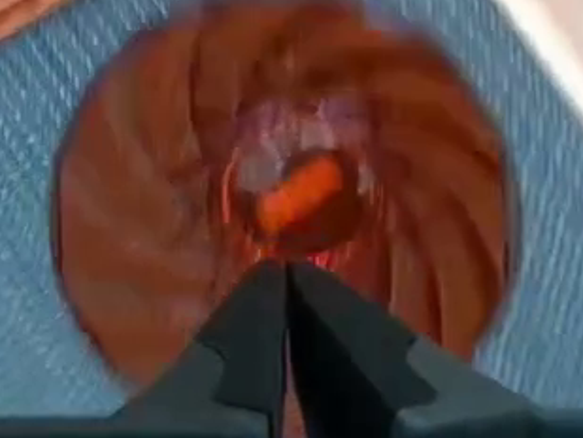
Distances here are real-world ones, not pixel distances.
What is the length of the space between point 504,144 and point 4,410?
0.222 metres

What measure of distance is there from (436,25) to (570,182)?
0.072 metres

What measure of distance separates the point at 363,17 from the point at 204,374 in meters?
0.182

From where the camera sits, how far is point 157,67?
0.203 metres

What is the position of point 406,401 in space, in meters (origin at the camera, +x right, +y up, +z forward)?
(0.011, -0.018, 0.063)

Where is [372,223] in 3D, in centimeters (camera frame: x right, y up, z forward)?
(2.6, -0.1, 21.0)

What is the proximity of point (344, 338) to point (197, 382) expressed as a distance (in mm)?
21

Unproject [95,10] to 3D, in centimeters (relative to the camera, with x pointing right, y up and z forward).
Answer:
(-7.7, 8.1, 22.8)

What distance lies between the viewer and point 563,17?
22.0cm

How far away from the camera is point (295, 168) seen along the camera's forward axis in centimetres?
20.9

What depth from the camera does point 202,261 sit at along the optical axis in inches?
8.12

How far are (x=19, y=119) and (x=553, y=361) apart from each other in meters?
0.221

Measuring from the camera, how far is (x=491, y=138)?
0.726 ft

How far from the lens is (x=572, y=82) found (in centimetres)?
22.1

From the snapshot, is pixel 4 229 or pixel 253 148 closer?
pixel 253 148

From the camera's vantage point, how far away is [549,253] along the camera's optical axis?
0.227 m

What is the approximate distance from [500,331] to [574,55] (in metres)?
0.100

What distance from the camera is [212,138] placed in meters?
0.206

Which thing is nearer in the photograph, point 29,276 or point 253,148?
point 253,148

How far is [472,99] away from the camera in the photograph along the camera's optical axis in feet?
0.727
